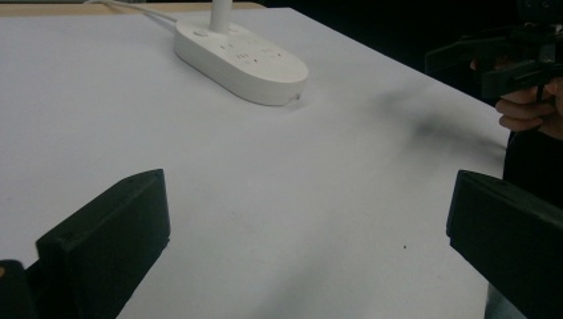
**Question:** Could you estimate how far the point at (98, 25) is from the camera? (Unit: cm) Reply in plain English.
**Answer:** The depth of the point at (98, 25) is 34.7 cm.

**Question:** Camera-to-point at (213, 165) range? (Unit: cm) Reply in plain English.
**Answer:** The z-distance from the camera to the point at (213, 165) is 22.6 cm.

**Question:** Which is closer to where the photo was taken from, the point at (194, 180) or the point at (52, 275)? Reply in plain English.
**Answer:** Of the point at (194, 180) and the point at (52, 275), the shallower in depth is the point at (52, 275).

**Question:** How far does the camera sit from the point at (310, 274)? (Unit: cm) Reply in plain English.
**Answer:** The point at (310, 274) sits 17.9 cm from the camera.

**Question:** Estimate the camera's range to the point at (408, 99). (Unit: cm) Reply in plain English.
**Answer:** The photo places the point at (408, 99) at a depth of 43.3 cm.

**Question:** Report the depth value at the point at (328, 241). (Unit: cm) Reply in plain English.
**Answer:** The point at (328, 241) appears at a camera distance of 20.2 cm.

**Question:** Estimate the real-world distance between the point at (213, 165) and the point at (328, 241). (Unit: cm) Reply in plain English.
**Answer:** The distance from the point at (213, 165) to the point at (328, 241) is 10.4 cm.

